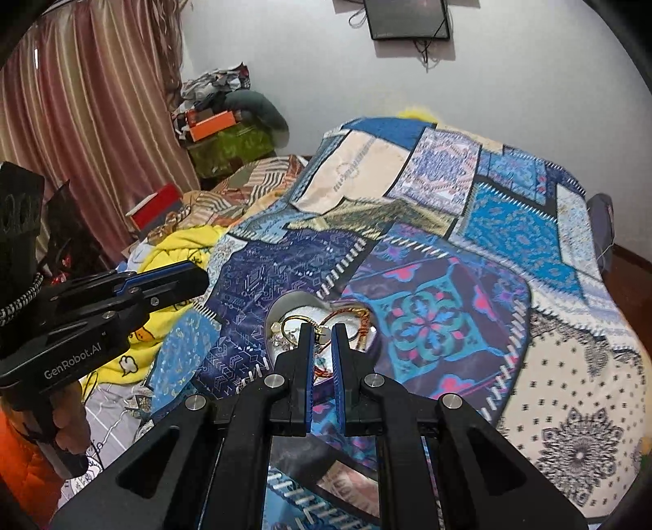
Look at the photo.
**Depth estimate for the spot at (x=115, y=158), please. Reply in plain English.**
Around 116.0 cm.

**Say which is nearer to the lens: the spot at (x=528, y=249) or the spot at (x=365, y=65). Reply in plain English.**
Pretty sure it's the spot at (x=528, y=249).

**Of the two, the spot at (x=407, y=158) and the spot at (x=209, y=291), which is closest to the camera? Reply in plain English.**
The spot at (x=209, y=291), by the look of it.

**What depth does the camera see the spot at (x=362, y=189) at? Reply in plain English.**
The camera is 52.0 cm from the spot at (x=362, y=189).

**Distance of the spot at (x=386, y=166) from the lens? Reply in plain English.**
Estimated at 54.5 cm.

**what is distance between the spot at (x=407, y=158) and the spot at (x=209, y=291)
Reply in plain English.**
~53.0 cm

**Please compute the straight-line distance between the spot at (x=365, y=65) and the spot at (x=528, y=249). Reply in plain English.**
126.9 cm

